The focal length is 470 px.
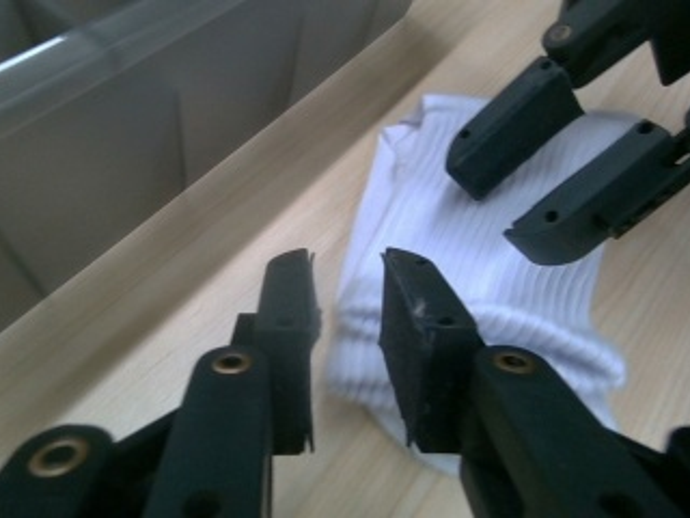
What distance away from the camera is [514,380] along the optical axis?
6.7 cm

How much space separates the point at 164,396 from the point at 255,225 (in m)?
0.067

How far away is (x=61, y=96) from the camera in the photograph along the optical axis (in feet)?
0.279

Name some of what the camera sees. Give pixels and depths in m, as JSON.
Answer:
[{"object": "sock", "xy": [479, 247], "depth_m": 0.159}]

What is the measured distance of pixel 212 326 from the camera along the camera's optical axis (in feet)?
0.482

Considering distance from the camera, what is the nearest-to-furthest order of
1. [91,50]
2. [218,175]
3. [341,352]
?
1. [91,50]
2. [341,352]
3. [218,175]

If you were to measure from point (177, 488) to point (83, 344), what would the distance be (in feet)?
0.352

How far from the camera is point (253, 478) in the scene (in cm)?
4.9

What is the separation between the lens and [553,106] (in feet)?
0.462

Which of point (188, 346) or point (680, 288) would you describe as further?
point (680, 288)

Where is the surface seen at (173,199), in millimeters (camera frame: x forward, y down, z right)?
(166, -22, -63)

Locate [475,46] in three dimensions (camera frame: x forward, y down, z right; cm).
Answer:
(25.3, -11.2, 6.8)

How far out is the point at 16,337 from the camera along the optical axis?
0.131 metres

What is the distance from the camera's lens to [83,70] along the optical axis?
8.6 centimetres

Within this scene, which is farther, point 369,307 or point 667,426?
point 667,426

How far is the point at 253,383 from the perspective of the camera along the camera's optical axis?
0.063 meters

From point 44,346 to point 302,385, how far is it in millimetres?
101

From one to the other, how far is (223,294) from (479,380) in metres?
0.103
